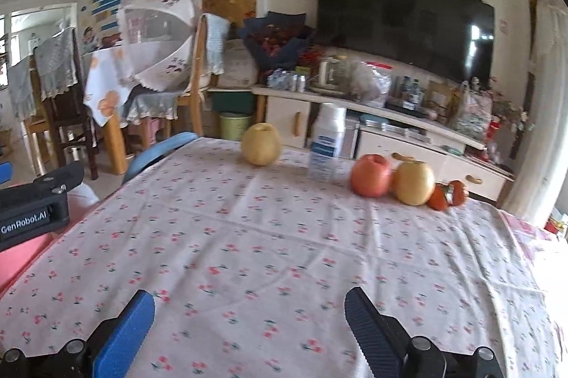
**Question:** Estimate the width of the yellow fruit @ column 260, row 143: is it below 3cm? Reply YES or NO.
**Answer:** NO

**Question:** Does the white bottle measure more than 6.7cm in width? Reply YES or NO.
**Answer:** NO

